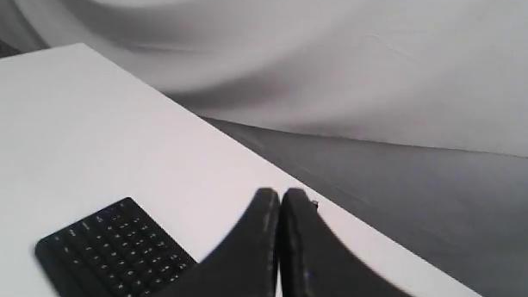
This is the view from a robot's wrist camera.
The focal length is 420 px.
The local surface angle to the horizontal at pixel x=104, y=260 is 2 degrees.
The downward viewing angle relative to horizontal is 35 degrees.
